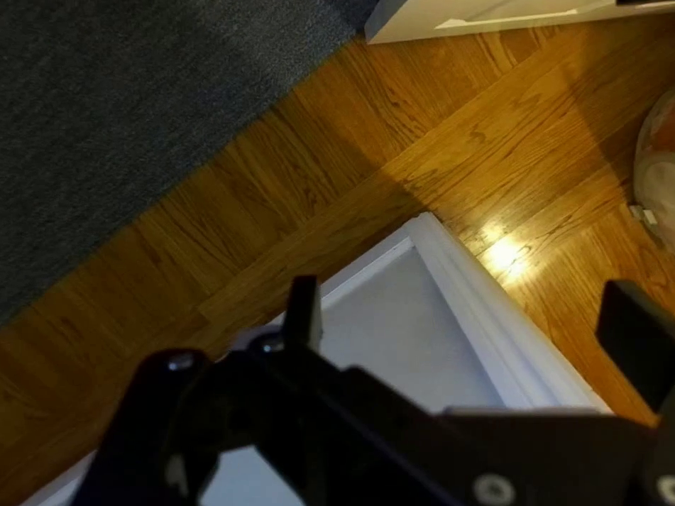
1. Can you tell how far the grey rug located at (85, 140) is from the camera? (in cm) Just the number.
113.7
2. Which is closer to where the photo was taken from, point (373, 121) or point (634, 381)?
point (634, 381)
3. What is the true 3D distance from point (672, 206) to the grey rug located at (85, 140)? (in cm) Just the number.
123.5
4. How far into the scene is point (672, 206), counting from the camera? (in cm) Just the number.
104.1
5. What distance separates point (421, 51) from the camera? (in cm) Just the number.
110.8
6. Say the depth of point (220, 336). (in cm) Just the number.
129.3
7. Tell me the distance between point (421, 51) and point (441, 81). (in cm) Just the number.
7.7
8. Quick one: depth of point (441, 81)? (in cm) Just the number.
112.8
